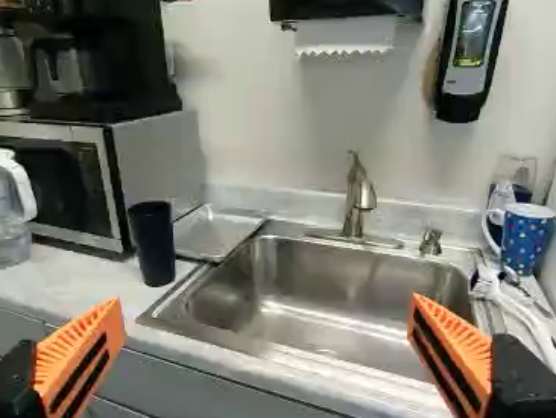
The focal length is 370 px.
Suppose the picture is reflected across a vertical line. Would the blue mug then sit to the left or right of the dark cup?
left
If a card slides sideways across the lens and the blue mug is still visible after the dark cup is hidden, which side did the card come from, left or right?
left
